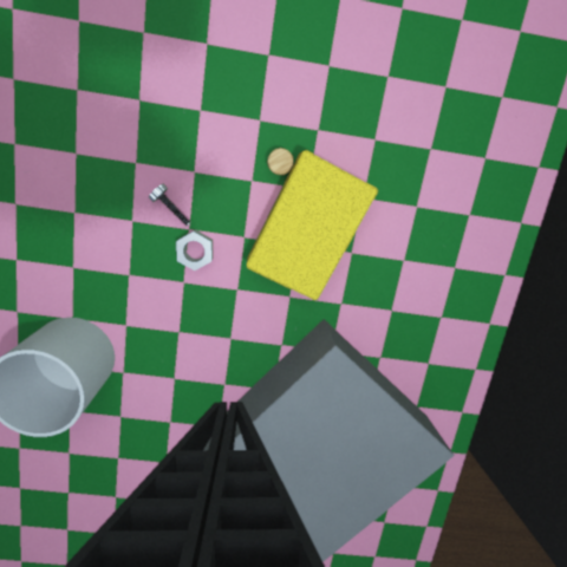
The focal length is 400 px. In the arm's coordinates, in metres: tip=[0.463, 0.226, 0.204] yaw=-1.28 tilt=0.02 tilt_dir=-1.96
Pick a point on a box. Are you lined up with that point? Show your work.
Box: at (340, 436)
Where the gripper would land: (250, 236)
Offset right in the image ~ 0.085 m
Offset up in the image ~ -0.179 m
Image right, in the arm's axes = (cos(yaw), sin(yaw)) = (cos(-1.28), sin(-1.28)) = (0.287, -0.958)
Image up, in the arm's axes = (-sin(yaw), cos(yaw)) = (0.958, 0.287)
Move = offset right * image right + offset up * image up = 0.085 * (0.287, -0.958) + (-0.179) * (0.958, 0.287) = (-0.147, -0.133) m
Target = tip + move = (0.463, 0.226) + (-0.147, -0.133) = (0.316, 0.093) m
Length of the move = sqrt((-0.147)**2 + (-0.133)**2) = 0.198 m
Lined up (within 0.02 m)? 0.198 >= 0.02, so no
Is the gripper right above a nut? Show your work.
Nut: at (187, 258)
Where the gripper would land: (250, 236)
Offset right in the image ~ -0.060 m
Offset up in the image ~ -0.019 m
Image right, in the arm's axes = (cos(yaw), sin(yaw)) = (cos(-1.28), sin(-1.28)) = (0.287, -0.958)
Image up, in the arm's axes = (-sin(yaw), cos(yaw)) = (0.958, 0.287)
Move = offset right * image right + offset up * image up = -0.060 * (0.287, -0.958) + (-0.019) * (0.958, 0.287) = (-0.035, 0.052) m
Target = tip + move = (0.463, 0.226) + (-0.035, 0.052) = (0.428, 0.278) m
Length of the move = sqrt((-0.035)**2 + 0.052**2) = 0.063 m
Lined up (within 0.02 m)? 0.063 >= 0.02, so no
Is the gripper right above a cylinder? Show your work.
Cylinder: at (280, 161)
Where the gripper would land: (250, 236)
Offset right in the image ~ 0.027 m
Offset up in the image ~ 0.070 m
Image right, in the arm's axes = (cos(yaw), sin(yaw)) = (cos(-1.28), sin(-1.28)) = (0.287, -0.958)
Image up, in the arm's axes = (-sin(yaw), cos(yaw)) = (0.958, 0.287)
Move = offset right * image right + offset up * image up = 0.027 * (0.287, -0.958) + 0.070 * (0.958, 0.287) = (0.075, -0.006) m
Target = tip + move = (0.463, 0.226) + (0.075, -0.006) = (0.538, 0.220) m
Length of the move = sqrt(0.075**2 + (-0.006)**2) = 0.075 m
Lined up (within 0.02 m)? 0.075 >= 0.02, so no
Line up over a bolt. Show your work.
Bolt: at (168, 202)
Where the gripper would land: (250, 236)
Offset right in the image ~ -0.075 m
Offset up in the image ~ 0.033 m
Image right, in the arm's axes = (cos(yaw), sin(yaw)) = (cos(-1.28), sin(-1.28)) = (0.287, -0.958)
Image up, in the arm's axes = (-sin(yaw), cos(yaw)) = (0.958, 0.287)
Move = offset right * image right + offset up * image up = -0.075 * (0.287, -0.958) + 0.033 * (0.958, 0.287) = (0.010, 0.081) m
Target = tip + move = (0.463, 0.226) + (0.010, 0.081) = (0.473, 0.307) m
Length of the move = sqrt(0.010**2 + 0.081**2) = 0.082 m
Lined up already (within 0.02 m)? 0.082 >= 0.02, so no
